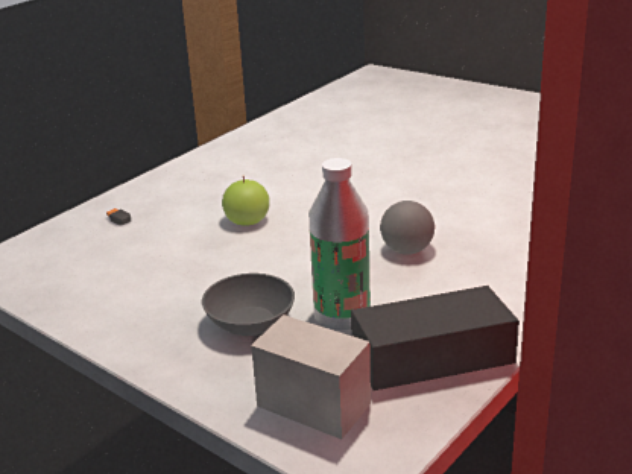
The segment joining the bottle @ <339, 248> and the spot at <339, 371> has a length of seventeen centimetres.
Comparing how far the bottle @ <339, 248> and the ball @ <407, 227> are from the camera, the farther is the ball.
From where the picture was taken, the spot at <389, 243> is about one hundred seven centimetres away.
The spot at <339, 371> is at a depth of seventy-seven centimetres.
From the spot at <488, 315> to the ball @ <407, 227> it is twenty centimetres.
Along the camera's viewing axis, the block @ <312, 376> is seventy-nine centimetres out.
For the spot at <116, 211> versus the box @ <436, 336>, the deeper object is the spot at <116, 211>.
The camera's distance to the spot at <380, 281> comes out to one hundred four centimetres.
